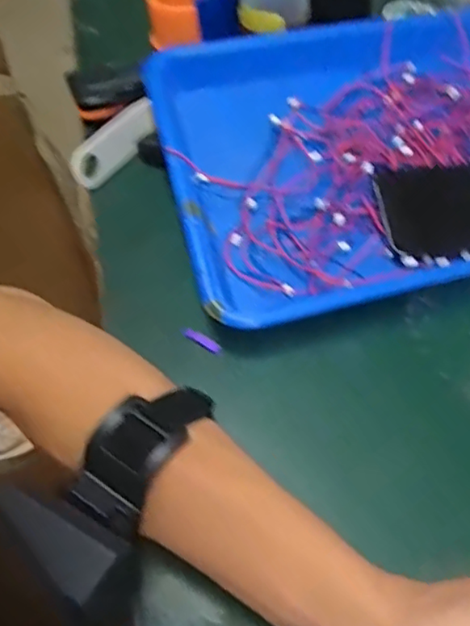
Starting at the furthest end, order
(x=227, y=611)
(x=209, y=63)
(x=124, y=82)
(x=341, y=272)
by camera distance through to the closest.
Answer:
(x=124, y=82)
(x=209, y=63)
(x=341, y=272)
(x=227, y=611)

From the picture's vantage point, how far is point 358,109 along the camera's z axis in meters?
0.470

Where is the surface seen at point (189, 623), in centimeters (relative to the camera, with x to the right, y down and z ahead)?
(-2.0, 14.4, 27.0)

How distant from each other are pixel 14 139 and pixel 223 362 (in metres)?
0.518

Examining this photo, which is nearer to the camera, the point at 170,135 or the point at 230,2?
the point at 170,135

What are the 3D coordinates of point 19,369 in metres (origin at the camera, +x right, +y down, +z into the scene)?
(-0.102, 0.028, 0.295)

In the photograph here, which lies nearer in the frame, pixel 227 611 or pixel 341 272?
pixel 227 611

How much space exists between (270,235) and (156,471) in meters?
0.200

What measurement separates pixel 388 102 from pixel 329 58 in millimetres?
62

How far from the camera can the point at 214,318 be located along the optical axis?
36.1 cm

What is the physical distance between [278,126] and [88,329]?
226 millimetres

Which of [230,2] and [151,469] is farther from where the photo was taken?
[230,2]

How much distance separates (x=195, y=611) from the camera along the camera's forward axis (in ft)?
0.896

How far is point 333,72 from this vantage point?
0.481 m

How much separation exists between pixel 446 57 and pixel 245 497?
0.410 meters

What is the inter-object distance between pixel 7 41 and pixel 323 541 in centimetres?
143.9

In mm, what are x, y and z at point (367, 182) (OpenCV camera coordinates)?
(97, -93, 419)

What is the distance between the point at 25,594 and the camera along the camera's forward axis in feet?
1.606

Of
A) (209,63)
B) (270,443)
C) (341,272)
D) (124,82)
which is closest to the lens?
(270,443)

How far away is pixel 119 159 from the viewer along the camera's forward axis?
0.488 meters

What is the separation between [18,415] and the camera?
30.3cm

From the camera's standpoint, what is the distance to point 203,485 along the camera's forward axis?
249 millimetres

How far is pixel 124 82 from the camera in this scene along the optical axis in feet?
1.680
